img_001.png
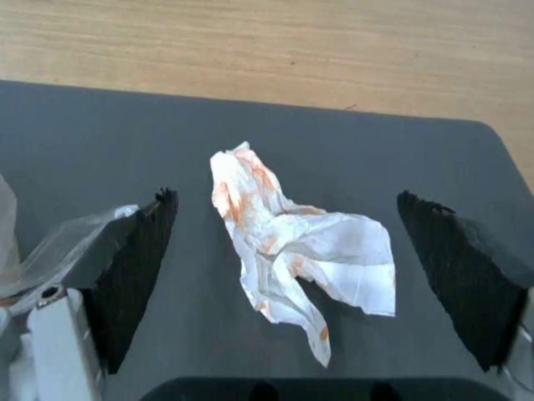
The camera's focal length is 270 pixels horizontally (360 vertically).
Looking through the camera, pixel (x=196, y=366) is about 13.0 centimetres away.
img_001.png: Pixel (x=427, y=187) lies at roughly 19.8 centimetres from the camera.
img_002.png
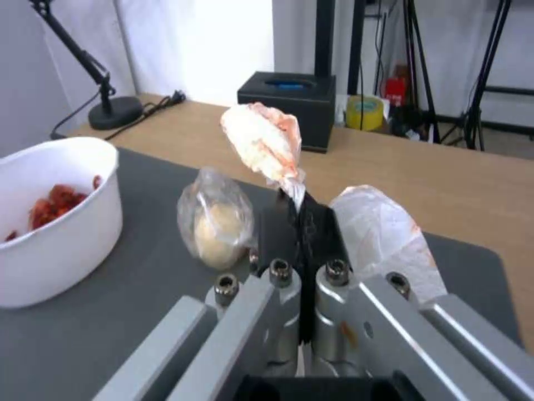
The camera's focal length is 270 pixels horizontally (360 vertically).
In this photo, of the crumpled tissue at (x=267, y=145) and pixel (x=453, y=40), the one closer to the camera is the crumpled tissue at (x=267, y=145).
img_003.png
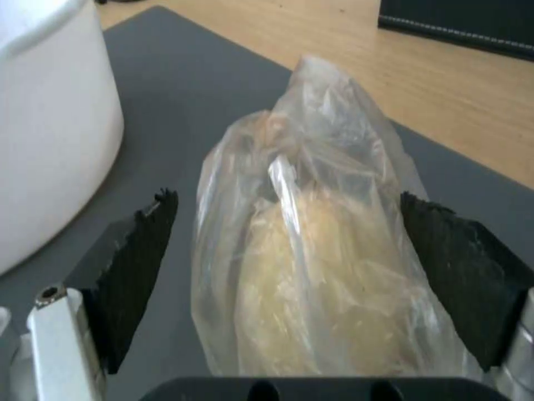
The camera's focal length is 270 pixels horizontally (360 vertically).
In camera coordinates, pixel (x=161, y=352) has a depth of 13.2 centimetres.
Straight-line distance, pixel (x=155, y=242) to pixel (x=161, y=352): 5.4 centimetres.
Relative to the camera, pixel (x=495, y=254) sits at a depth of 7.9 centimetres.
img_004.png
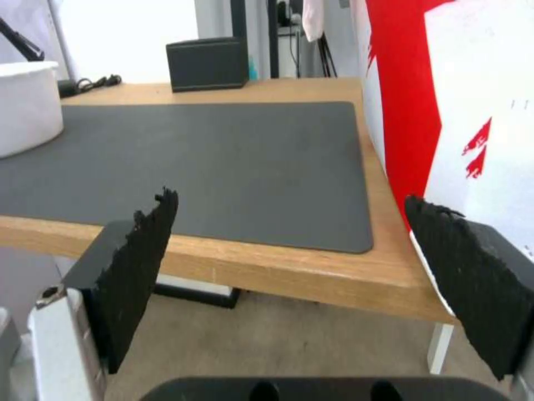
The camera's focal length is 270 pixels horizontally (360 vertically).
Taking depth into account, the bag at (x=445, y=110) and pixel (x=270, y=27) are 141.2 centimetres apart.
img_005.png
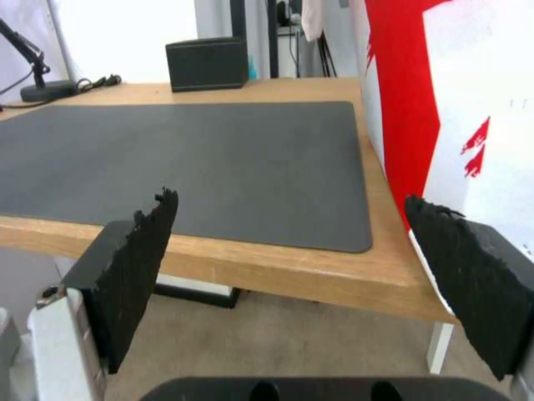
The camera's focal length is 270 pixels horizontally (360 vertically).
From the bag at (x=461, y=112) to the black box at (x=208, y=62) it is 68.0 centimetres.
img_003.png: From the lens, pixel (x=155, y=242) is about 10.3 centimetres away.
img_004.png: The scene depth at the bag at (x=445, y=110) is 15.6 centimetres.
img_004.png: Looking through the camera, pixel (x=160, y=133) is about 48.7 centimetres away.
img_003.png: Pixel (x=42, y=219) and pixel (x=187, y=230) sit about 9.3 centimetres from each other.
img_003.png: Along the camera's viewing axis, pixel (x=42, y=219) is 16.9 centimetres out.
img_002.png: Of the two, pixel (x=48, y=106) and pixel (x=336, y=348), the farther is pixel (x=48, y=106).
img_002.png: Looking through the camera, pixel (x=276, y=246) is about 10.7 centimetres away.
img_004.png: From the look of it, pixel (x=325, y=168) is 34.3 centimetres from the camera.
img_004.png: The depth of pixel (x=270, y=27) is 141.0 centimetres.
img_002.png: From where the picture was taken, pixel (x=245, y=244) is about 37.3 centimetres away.
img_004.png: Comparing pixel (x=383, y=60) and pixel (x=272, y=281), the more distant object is pixel (x=272, y=281).
